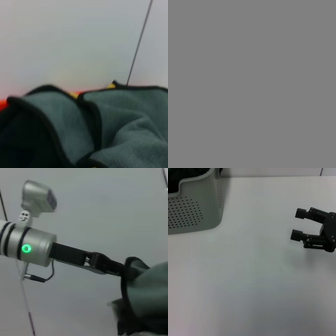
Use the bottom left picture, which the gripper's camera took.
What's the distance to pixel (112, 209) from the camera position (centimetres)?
86.7cm
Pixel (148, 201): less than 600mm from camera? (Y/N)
N
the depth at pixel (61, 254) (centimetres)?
57.7cm
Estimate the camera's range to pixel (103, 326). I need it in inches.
33.4in
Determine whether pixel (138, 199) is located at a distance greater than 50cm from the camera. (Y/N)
Y
